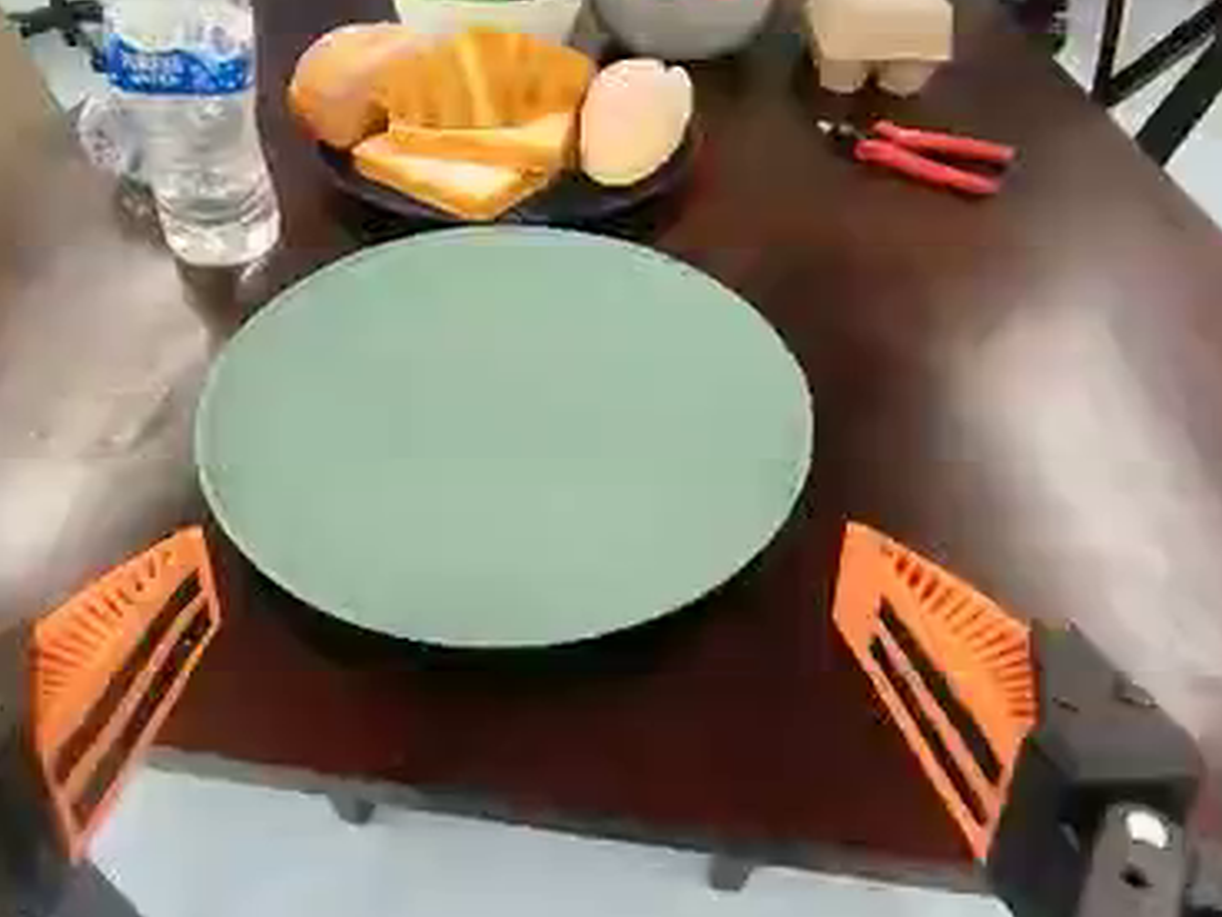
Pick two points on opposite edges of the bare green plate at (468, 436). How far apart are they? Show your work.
True size ~ 24.2 cm
Opposite edges: (197, 436), (808, 436)
Size in the image = 808 - 197 = 611 px
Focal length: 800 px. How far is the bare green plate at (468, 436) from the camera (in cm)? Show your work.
Distance from the camera = focal length * true size / size in the image = 800 * 24.2 / 611 = 31.7 cm
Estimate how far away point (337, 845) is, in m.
0.843
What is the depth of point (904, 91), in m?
0.622
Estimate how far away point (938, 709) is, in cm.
14.0
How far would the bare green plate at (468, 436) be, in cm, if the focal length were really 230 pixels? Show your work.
Distance from the camera = focal length * true size / size in the image = 230 * 24.2 / 611 = 9.1 cm
